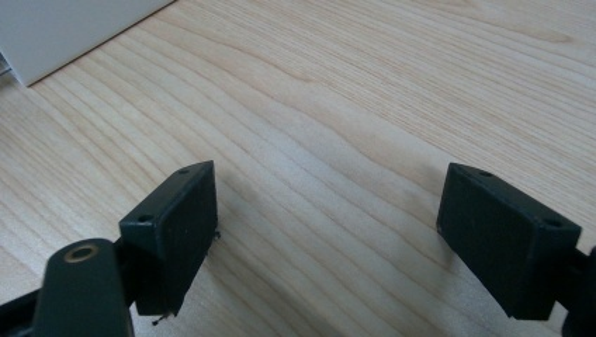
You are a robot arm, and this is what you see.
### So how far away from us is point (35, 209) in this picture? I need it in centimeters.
10.7

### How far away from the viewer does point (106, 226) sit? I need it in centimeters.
10.4

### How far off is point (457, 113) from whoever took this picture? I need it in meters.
0.127

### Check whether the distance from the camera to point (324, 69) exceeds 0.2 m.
No.

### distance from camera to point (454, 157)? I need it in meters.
0.117

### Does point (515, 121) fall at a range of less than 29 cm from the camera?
Yes.

